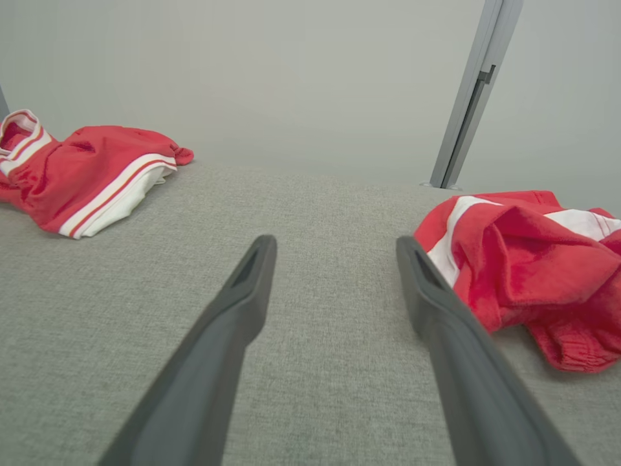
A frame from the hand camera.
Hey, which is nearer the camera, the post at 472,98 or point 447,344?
point 447,344

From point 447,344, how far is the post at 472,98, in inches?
It's about 27.4 inches.

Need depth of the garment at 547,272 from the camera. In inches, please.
6.9 inches.

